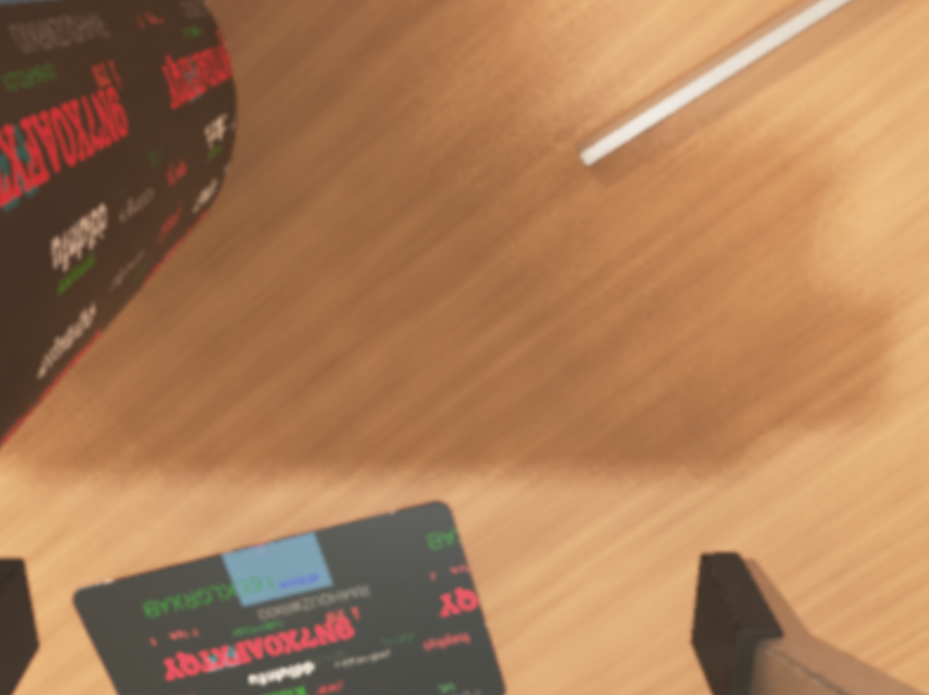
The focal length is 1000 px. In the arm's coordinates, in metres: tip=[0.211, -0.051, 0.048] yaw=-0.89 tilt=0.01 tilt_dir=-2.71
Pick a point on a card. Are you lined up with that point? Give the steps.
Card: pixel (295, 639)
Spot straight below the gripper: (376, 462)
Error right in the picture ≈ -0.019 m
Error up in the picture ≈ -0.044 m
Picture right, in the arm's axes = (cos(yaw), sin(yaw)) = (cos(-0.89), sin(-0.89)) = (0.629, -0.777)
Picture up, in the arm's axes = (-sin(yaw), cos(yaw)) = (0.777, 0.629)
Move = error right × picture right + error up × picture up = -0.019 × (0.629, -0.777) + (-0.044) × (0.777, 0.629) = (-0.046, -0.013) m
New position = tip + move = (0.211, -0.051) + (-0.046, -0.013) = (0.165, -0.064) m
Distance to move = √((-0.046)² + (-0.013)²) = 0.048 m
Lined up (within 0.02 m)? 0.048 ≥ 0.02, so no
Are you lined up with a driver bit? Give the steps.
Driver bit: pixel (795, 22)
Spot straight below the gripper: (376, 462)
Error right in the picture ≈ 0.073 m
Error up in the picture ≈ 0.086 m
Picture right, in the arm's axes = (cos(yaw), sin(yaw)) = (cos(-0.89), sin(-0.89)) = (0.629, -0.777)
Picture up, in the arm's axes = (-sin(yaw), cos(yaw)) = (0.777, 0.629)
Move = error right × picture right + error up × picture up = 0.073 × (0.629, -0.777) + 0.086 × (0.777, 0.629) = (0.113, -0.003) m
New position = tip + move = (0.211, -0.051) + (0.113, -0.003) = (0.324, -0.054) m
Distance to move = √(0.113² + (-0.003)²) = 0.113 m
Lined up (within 0.02 m)? 0.113 ≥ 0.02, so no
